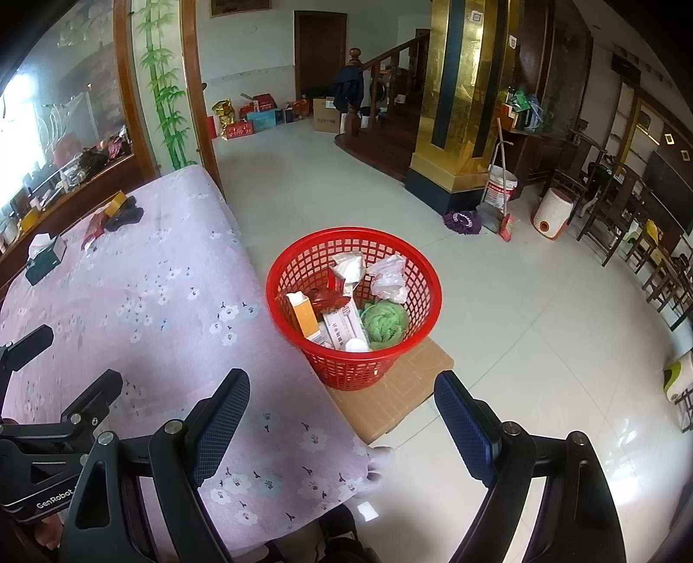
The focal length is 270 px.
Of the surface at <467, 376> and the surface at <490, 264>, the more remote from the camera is the surface at <490, 264>.
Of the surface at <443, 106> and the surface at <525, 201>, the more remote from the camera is the surface at <525, 201>.
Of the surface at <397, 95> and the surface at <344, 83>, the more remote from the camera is the surface at <397, 95>.
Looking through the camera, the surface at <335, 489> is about 19 cm away.
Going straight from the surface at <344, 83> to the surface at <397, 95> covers 79 cm.
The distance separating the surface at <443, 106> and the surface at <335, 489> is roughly 197 cm.
